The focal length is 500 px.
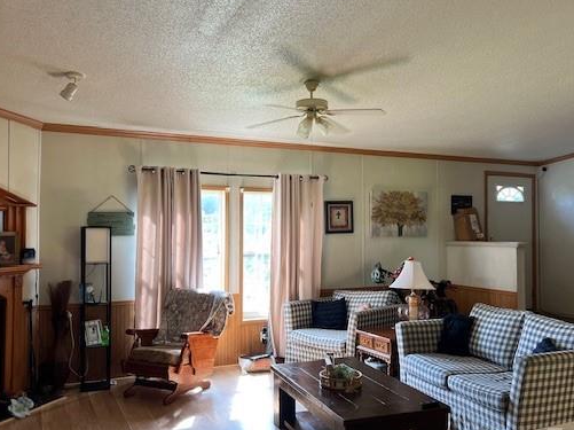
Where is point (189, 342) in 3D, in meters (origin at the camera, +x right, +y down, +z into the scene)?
(-0.87, 1.14, 4.48)

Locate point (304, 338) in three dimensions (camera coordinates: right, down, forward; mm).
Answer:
(175, 1253, 5019)

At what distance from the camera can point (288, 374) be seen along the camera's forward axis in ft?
12.0

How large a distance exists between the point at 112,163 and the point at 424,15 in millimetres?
3565

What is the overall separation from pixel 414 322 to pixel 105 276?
3.01m

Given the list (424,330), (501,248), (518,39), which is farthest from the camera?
(501,248)

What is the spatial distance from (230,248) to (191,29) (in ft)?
10.3

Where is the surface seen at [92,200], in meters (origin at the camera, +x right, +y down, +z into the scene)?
(-1.94, -0.15, 5.01)

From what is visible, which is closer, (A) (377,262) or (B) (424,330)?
(B) (424,330)

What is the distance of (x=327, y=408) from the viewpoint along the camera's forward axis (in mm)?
2958

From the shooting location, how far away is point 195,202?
5.27 m

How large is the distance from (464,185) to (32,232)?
5355 millimetres

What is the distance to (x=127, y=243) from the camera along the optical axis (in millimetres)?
5144

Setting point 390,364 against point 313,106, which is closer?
point 313,106

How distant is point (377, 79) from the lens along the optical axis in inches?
142

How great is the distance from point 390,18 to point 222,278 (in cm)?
364

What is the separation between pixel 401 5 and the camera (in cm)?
250

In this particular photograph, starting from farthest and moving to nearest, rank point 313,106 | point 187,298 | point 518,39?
1. point 187,298
2. point 313,106
3. point 518,39

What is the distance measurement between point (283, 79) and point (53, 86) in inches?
66.8

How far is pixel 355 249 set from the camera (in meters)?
6.18

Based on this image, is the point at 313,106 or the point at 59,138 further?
the point at 59,138

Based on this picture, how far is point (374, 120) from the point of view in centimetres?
486

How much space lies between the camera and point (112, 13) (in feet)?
8.38
